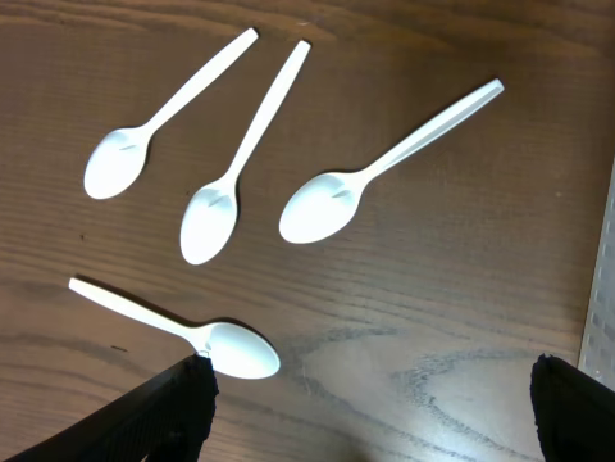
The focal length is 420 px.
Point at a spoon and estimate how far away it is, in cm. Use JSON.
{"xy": [320, 207], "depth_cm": 27.4}
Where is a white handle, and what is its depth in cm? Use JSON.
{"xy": [235, 49], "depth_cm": 27.5}
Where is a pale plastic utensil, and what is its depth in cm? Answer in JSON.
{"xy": [244, 357], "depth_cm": 29.1}
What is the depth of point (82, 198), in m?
0.302
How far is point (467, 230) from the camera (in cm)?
26.4
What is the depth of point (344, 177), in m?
0.271
